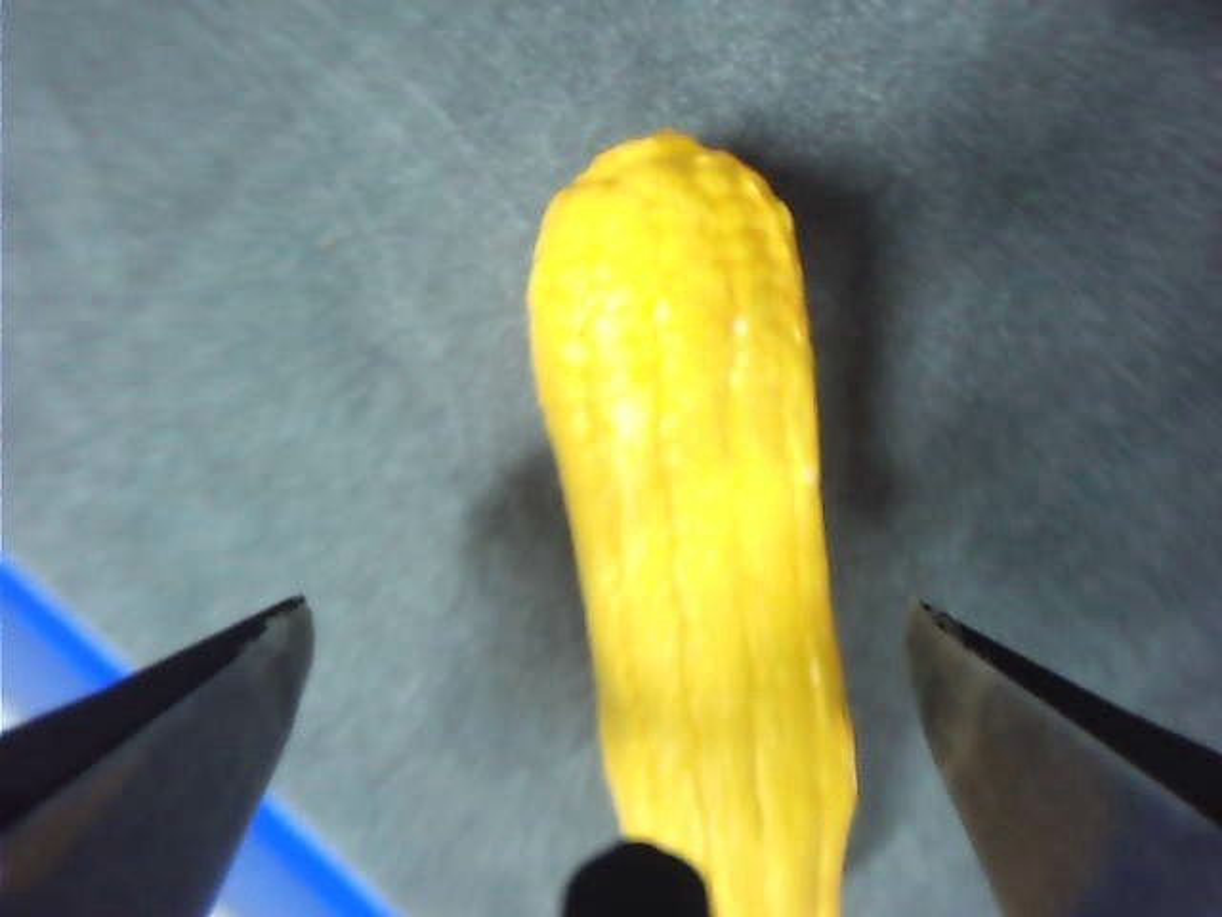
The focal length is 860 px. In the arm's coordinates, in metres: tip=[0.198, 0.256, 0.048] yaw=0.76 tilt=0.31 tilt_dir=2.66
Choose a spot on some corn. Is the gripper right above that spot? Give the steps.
Corn: pixel (697, 518)
Spot straight below the gripper: (633, 662)
Offset right in the picture ≈ 0.008 m
Offset up in the picture ≈ 0.021 m
Picture right, in the arm's axes = (cos(yaw), sin(yaw)) = (cos(0.76), sin(0.76)) = (0.725, 0.689)
Picture up, in the arm's axes = (-sin(yaw), cos(yaw)) = (-0.689, 0.725)
Move = offset right × picture right + offset up × picture up = 0.008 × (0.725, 0.689) + 0.021 × (-0.689, 0.725) = (-0.009, 0.021) m
New position = tip + move = (0.198, 0.256) + (-0.009, 0.021) = (0.189, 0.277) m
Length of the move = √((-0.009)² + 0.021²) = 0.023 m
Lined up (within 0.02 m)? 0.023 ≥ 0.02, so no
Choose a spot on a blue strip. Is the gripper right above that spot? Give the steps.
Blue strip: pixel (308, 841)
Spot straight below the gripper: (633, 662)
Offset right in the picture ≈ -0.070 m
Offset up in the picture ≈ -0.055 m
Picture right, in the arm's axes = (cos(yaw), sin(yaw)) = (cos(0.76), sin(0.76)) = (0.725, 0.689)
Picture up, in the arm's axes = (-sin(yaw), cos(yaw)) = (-0.689, 0.725)
Move = offset right × picture right + offset up × picture up = -0.070 × (0.725, 0.689) + (-0.055) × (-0.689, 0.725) = (-0.013, -0.088) m
New position = tip + move = (0.198, 0.256) + (-0.013, -0.088) = (0.185, 0.168) m
Length of the move = √((-0.013)² + (-0.088)²) = 0.089 m
Lined up (within 0.02 m)? 0.089 ≥ 0.02, so no
